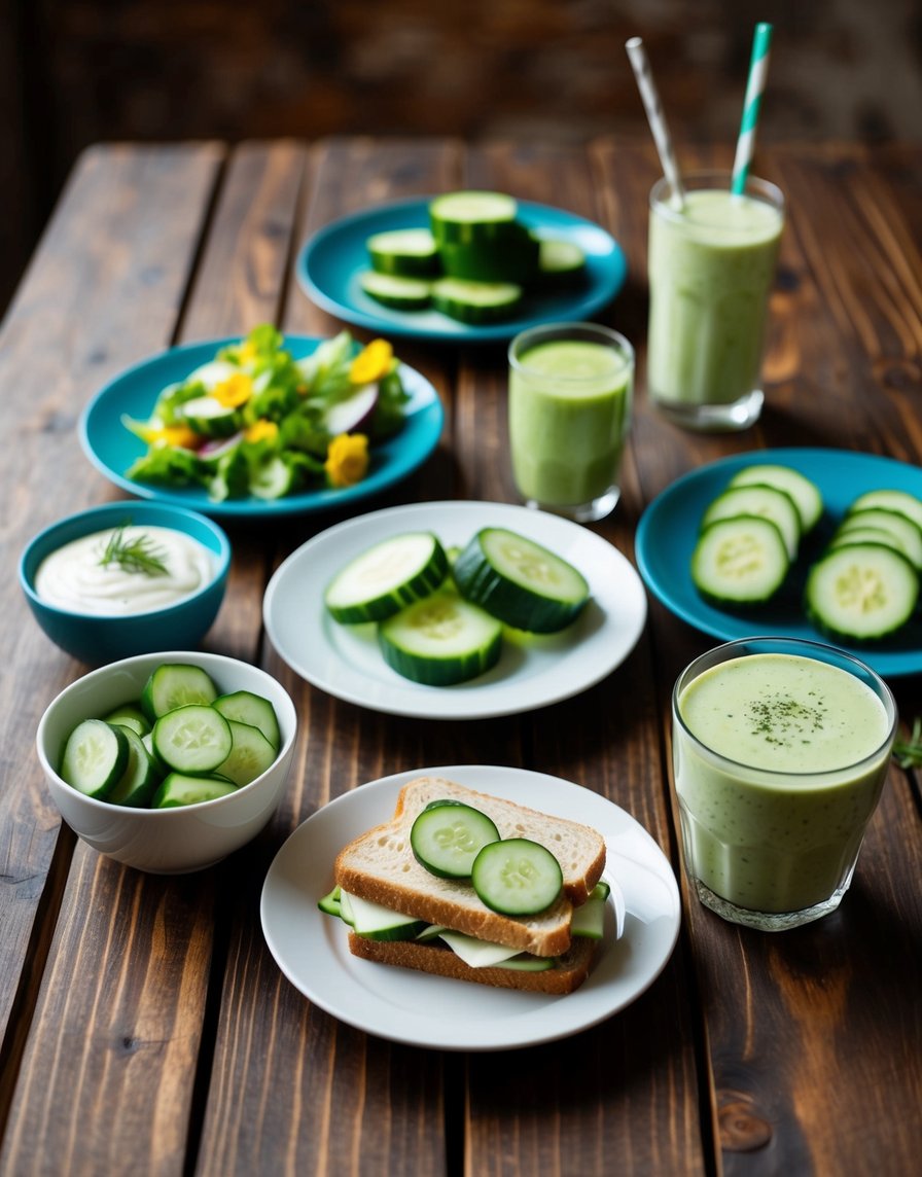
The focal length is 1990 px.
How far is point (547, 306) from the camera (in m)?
1.406
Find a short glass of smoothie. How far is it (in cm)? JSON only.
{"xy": [776, 776], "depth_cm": 83.2}
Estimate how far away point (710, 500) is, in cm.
116.7
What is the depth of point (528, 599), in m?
1.026
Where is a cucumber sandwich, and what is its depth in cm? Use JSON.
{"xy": [474, 890], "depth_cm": 82.9}
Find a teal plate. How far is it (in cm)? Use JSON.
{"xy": [177, 367], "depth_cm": 130.8}
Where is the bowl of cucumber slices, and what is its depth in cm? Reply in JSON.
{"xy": [168, 757], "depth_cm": 88.3}
